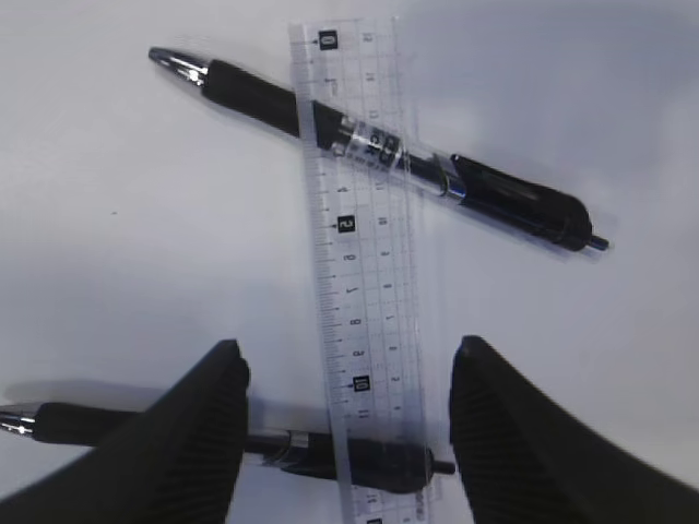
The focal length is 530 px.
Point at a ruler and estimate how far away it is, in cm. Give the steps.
Pixel: (345, 59)
Edges: (315, 277), (414, 268)
Span in pixels = sqrt((414 - 315)**2 + (277 - 268)**2) = 99 px
Physical span ~ 3.0 cm
Distance from the camera = focal length * physical span / span in pixels = 530 * 3.0 / 99 = 16.1 cm
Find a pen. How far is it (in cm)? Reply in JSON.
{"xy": [537, 210], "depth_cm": 16.7}
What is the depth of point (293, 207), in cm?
16.7
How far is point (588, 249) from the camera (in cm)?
18.2
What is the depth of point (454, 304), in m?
0.179
